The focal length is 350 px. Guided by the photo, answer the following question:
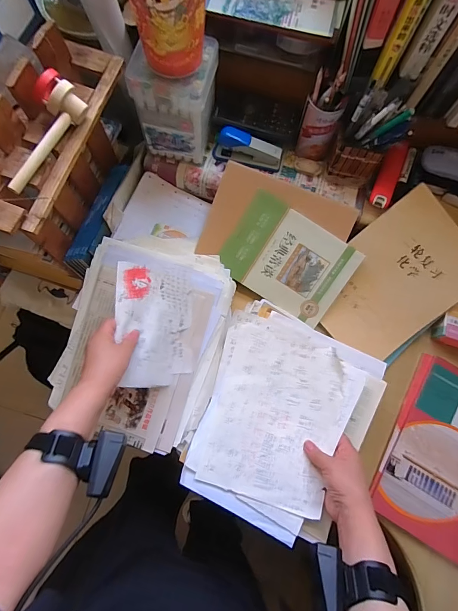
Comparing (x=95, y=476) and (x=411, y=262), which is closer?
(x=95, y=476)

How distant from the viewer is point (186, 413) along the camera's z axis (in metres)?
0.587

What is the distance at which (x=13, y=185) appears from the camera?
15.32 inches

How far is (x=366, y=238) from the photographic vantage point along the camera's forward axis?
2.069 feet

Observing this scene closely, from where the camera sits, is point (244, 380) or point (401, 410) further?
point (401, 410)

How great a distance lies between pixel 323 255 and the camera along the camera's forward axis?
63.3 cm

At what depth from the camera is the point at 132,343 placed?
523mm

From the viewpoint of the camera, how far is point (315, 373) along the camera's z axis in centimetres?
56.3

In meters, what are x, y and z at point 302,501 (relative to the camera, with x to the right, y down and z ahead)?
(0.106, 0.283, 0.500)

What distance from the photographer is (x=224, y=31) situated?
2.053ft

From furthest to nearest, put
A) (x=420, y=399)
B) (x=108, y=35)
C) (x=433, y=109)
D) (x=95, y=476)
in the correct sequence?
(x=420, y=399), (x=433, y=109), (x=108, y=35), (x=95, y=476)

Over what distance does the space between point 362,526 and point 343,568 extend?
51mm

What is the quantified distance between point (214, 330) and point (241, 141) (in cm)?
33.9

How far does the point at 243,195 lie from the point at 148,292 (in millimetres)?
247

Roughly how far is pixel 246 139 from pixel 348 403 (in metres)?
0.478

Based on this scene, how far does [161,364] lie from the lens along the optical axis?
0.588 meters

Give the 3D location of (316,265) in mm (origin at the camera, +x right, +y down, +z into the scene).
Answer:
(161, -73, 637)

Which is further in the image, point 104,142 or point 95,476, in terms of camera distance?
point 104,142

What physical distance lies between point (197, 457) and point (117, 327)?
23.0 centimetres

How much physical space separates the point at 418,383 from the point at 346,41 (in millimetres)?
578

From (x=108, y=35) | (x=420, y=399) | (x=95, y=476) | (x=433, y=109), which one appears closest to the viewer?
(x=95, y=476)

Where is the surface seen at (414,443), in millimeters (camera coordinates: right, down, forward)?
(324, 242, 607)

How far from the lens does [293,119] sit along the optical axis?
627 mm
